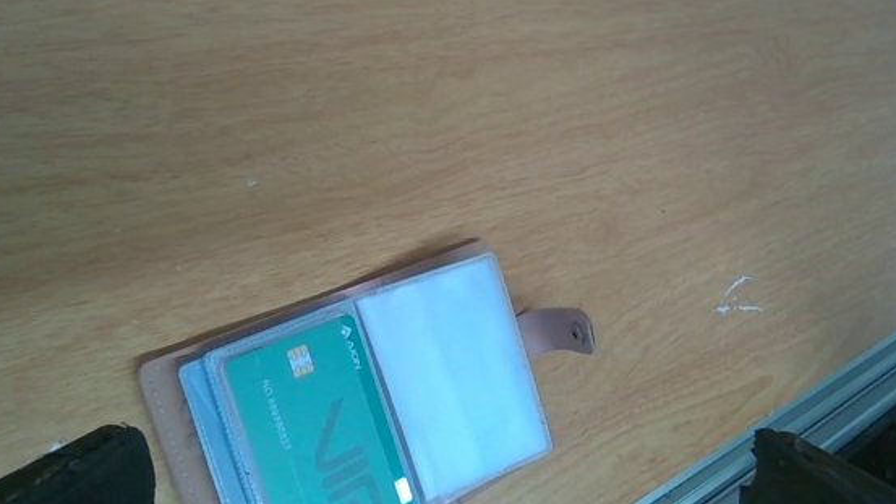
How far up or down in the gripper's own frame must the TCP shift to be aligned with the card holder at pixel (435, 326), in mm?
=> Go 77 millimetres down.
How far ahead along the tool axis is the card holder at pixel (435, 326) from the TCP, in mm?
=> Something like 154 millimetres.
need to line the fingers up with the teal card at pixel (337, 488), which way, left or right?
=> Easy: left.
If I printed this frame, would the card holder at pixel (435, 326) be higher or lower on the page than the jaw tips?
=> In the frame, the card holder at pixel (435, 326) appears higher than the jaw tips.
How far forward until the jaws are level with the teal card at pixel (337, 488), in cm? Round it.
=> Something like 10 centimetres.
